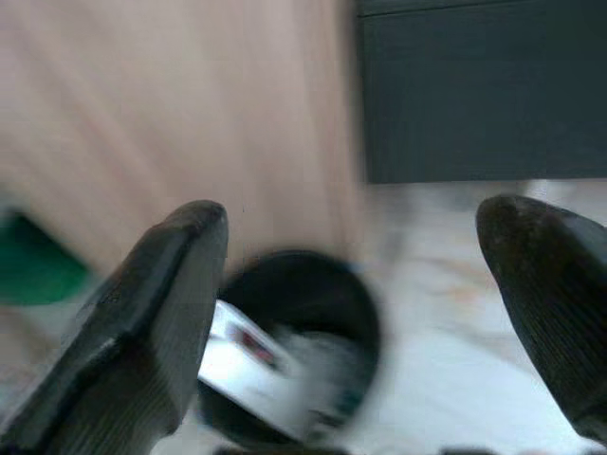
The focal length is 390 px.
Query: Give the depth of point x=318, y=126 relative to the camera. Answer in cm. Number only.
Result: 44.9
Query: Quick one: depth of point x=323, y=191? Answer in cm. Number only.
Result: 52.9
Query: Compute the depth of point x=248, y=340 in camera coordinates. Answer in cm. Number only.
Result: 59.7
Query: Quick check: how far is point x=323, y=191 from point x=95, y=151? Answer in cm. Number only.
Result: 31.4
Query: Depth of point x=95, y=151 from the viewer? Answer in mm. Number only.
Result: 513
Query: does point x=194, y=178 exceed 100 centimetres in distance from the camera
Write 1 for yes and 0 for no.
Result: 0
